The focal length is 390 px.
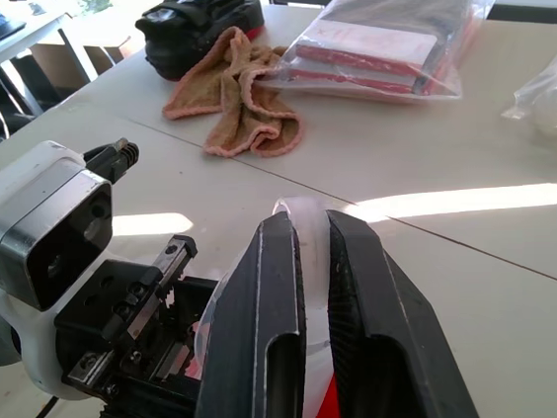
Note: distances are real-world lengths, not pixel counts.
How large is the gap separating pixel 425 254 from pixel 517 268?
6.8cm

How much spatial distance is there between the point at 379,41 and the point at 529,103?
18.2cm

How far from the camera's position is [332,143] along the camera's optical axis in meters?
0.47

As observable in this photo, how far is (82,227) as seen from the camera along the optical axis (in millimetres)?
131

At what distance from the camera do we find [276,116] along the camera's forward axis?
0.49 m

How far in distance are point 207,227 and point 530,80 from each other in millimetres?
409

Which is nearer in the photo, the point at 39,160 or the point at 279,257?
the point at 279,257

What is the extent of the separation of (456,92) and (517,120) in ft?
0.23

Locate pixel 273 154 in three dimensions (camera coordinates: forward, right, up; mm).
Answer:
(466, -7, 65)

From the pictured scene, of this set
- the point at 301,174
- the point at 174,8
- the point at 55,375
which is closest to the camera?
the point at 55,375

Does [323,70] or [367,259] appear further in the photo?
[323,70]

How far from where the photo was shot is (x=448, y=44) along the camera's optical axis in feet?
1.55

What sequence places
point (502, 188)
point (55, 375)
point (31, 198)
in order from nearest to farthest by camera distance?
1. point (31, 198)
2. point (55, 375)
3. point (502, 188)

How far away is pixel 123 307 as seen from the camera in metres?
0.15

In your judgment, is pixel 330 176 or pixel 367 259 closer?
pixel 367 259

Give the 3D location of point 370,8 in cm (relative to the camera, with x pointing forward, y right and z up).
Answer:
(51.9, 12.3, 26.7)

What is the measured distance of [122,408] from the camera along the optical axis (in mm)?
144

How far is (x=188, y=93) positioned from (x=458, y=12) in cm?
38.9

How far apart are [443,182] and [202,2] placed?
48.2 centimetres

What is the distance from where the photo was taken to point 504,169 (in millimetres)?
382

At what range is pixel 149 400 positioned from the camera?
0.14 m

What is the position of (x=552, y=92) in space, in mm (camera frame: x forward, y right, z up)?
(372, 257, 110)

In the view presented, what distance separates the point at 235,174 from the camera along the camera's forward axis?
46.3cm
